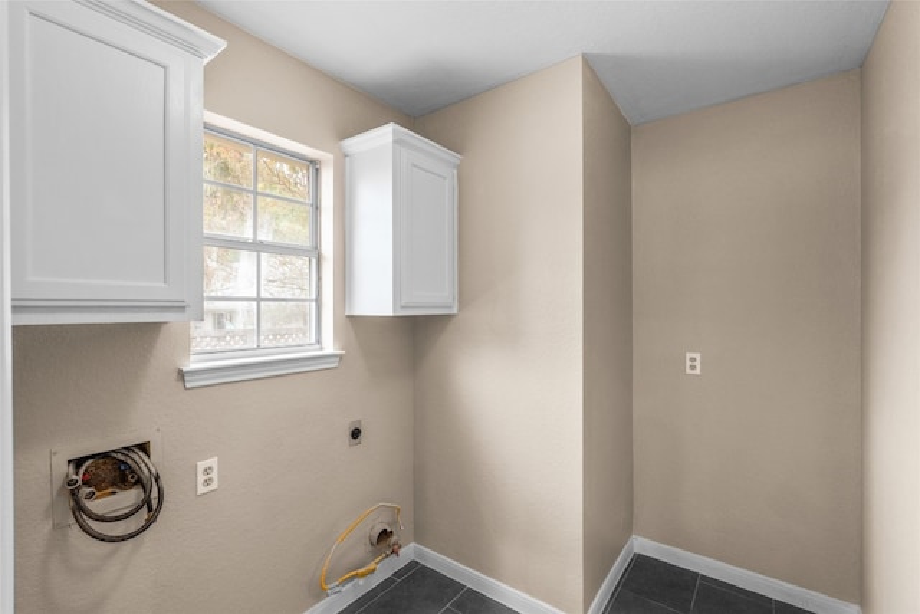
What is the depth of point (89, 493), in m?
1.388
